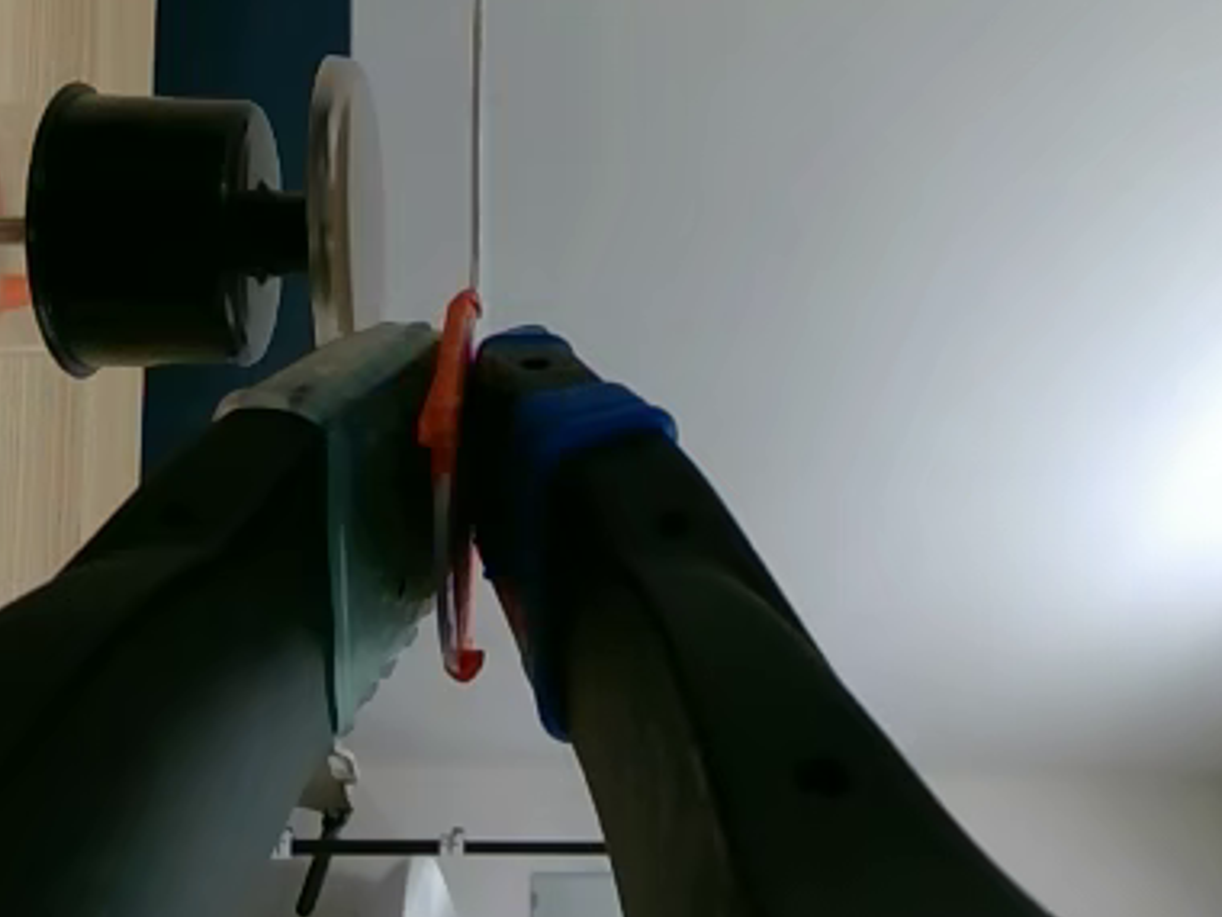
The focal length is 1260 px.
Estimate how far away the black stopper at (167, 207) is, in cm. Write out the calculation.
Physical size: about 3.6 cm
Edges: (167, 98), (167, 365)
Size in pixels = 365 - 98 = 267 px
Distance = focal length * physical size / size in pixels = 1260 * 3.6 / 267 = 17.0 cm
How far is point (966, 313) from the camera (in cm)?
154.1
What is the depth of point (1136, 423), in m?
1.705
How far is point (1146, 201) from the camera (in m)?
1.408
